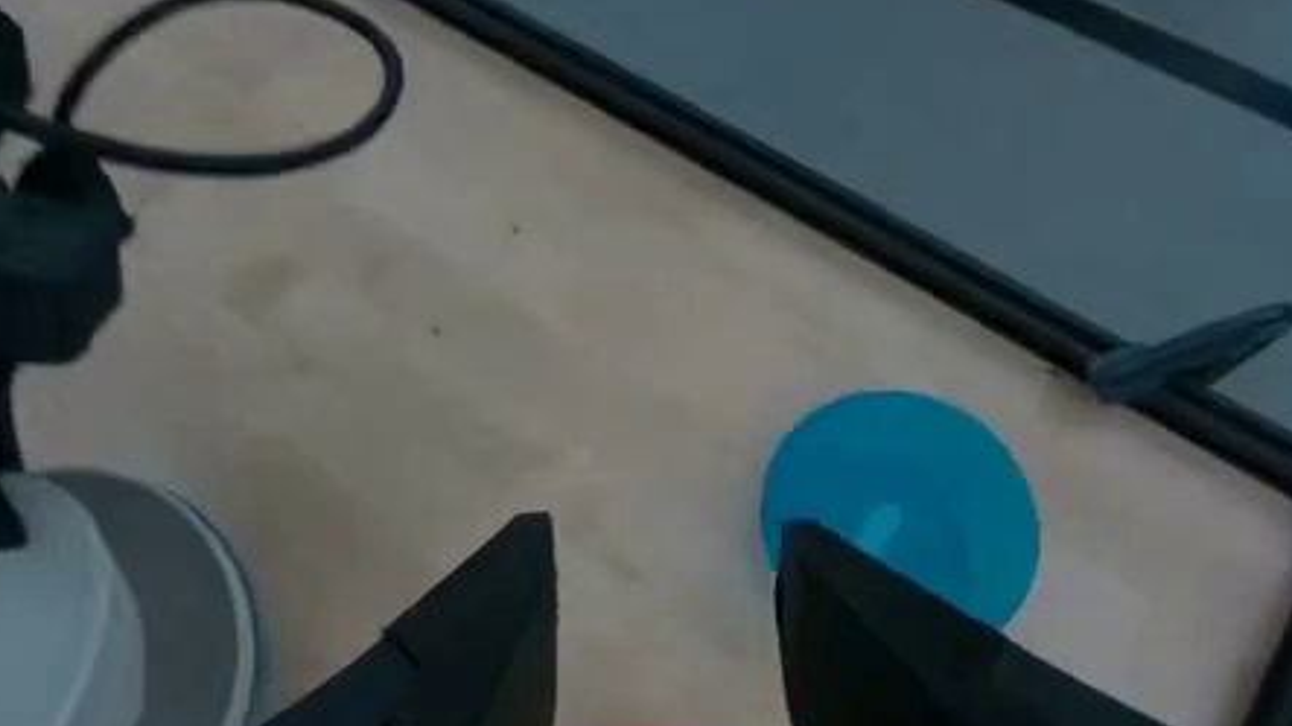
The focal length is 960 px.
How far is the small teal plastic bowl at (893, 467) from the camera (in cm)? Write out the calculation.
Physical size ≈ 11.7 cm
Opposite edges: (773, 461), (1038, 531)
Size in pixels = √((1038 − 773)² + (531 − 461)²) = 274 px
Distance from the camera = focal length × physical size / size in pixels = 960 × 11.7 / 274 = 41.0 cm
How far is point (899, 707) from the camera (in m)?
0.071
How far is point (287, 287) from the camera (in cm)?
50.9
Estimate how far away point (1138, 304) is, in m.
1.280
